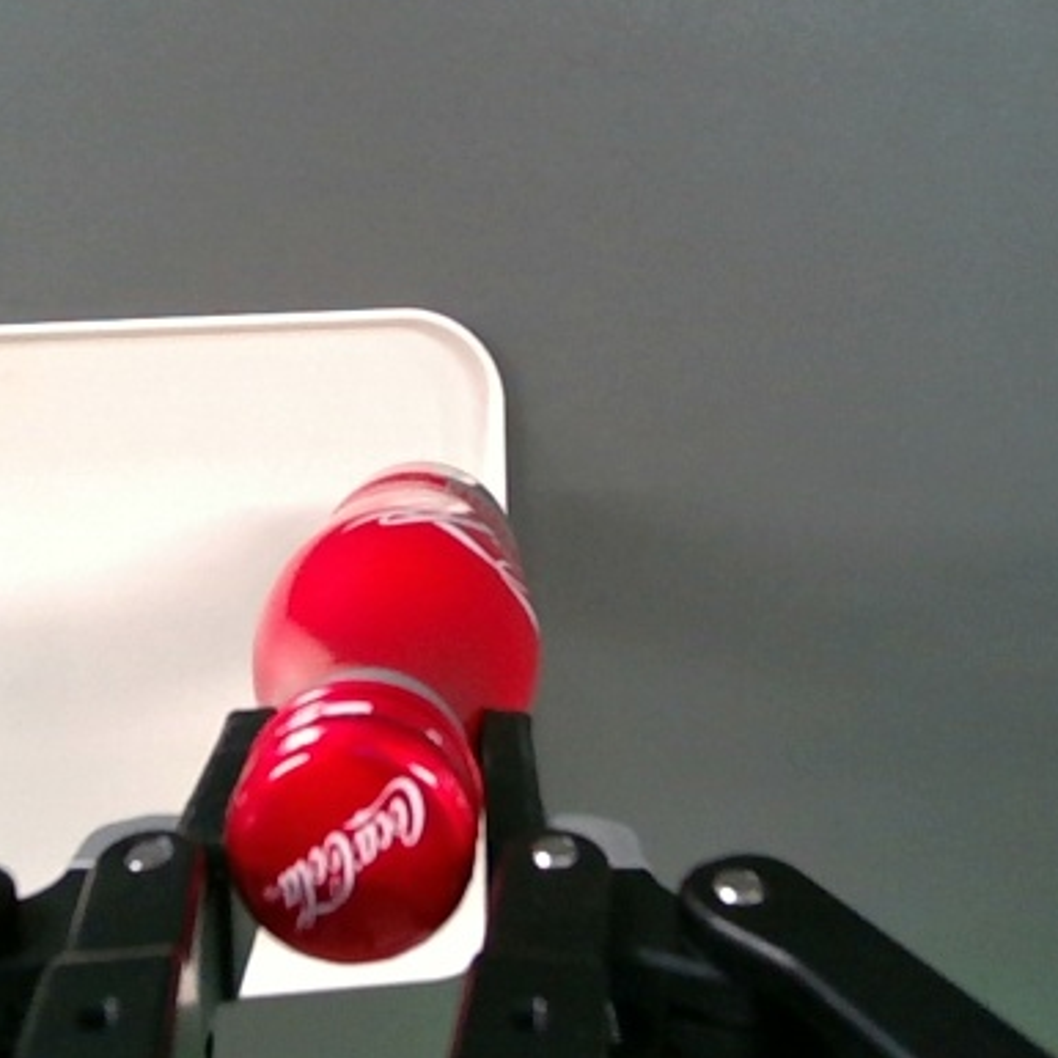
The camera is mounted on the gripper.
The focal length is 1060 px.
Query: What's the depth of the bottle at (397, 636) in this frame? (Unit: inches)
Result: The bottle at (397, 636) sits about 6.5 inches away.
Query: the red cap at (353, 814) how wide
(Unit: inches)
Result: Roughly 1.1 inches.
